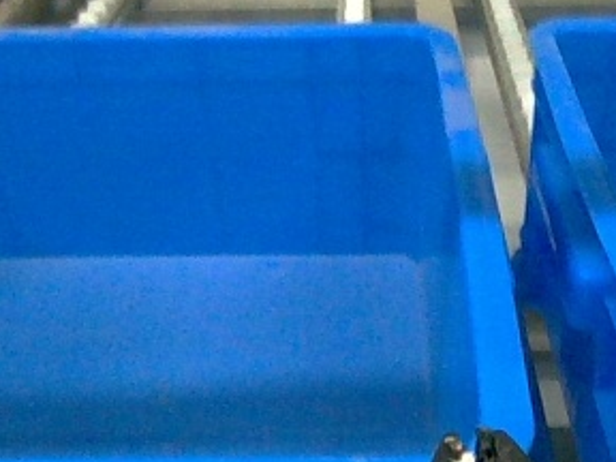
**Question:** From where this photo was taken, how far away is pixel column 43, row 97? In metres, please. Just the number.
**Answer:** 0.509

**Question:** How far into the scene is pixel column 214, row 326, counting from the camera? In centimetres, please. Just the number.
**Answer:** 51.8

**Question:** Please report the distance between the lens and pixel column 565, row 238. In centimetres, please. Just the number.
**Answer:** 34.9

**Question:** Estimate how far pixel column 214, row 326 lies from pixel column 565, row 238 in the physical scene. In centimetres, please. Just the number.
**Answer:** 23.9

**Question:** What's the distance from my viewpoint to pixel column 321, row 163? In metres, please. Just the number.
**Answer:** 0.518

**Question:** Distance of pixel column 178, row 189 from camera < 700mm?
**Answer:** Yes.

